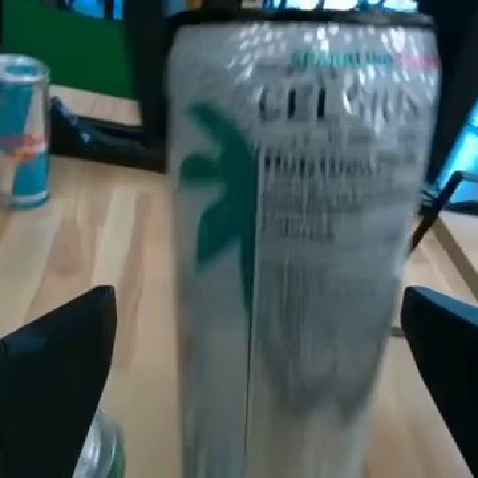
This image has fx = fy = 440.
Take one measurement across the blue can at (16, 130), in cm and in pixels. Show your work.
Actual size: about 13.7 cm
Opposite edges: (13, 55), (20, 208)
Apparent size = sqrt((20 - 13)^2 + (208 - 55)^2) = 153 px
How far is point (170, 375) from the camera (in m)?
0.329
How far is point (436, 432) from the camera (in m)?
0.347
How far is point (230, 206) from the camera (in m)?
0.075
